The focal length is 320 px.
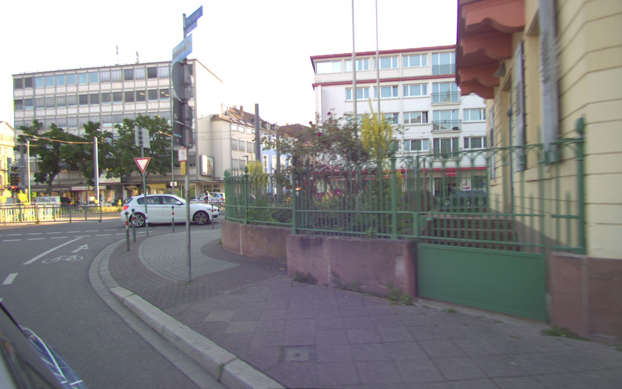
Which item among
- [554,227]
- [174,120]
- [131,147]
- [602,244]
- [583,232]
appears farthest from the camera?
[131,147]

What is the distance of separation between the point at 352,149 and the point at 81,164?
46475 millimetres

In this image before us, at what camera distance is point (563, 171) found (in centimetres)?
362

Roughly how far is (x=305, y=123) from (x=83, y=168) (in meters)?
45.8

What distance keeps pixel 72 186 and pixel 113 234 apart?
41.9 metres

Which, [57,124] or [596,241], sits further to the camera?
[57,124]

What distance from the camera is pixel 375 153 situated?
4707 millimetres

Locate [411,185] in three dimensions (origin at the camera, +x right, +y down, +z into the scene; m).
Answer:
(1.26, -0.09, 3.88)

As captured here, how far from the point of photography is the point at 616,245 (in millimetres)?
2710

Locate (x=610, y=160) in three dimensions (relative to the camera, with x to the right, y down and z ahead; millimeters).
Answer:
(2578, -271, 2740)

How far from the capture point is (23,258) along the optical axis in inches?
301

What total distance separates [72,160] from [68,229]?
3774 centimetres

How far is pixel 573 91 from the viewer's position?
3.28 meters

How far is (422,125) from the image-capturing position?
33947 millimetres

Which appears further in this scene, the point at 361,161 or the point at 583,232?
the point at 361,161

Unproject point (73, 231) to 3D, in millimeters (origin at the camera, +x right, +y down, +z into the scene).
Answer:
(-9490, 1532, 13181)

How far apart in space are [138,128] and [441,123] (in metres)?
36.9

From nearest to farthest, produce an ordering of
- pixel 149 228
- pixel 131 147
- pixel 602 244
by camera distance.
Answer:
1. pixel 602 244
2. pixel 149 228
3. pixel 131 147

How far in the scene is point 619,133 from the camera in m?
2.69

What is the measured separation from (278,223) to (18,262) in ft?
19.7

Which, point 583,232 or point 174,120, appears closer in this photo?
point 583,232

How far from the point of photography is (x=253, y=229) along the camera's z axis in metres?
6.57

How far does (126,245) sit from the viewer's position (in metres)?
9.31
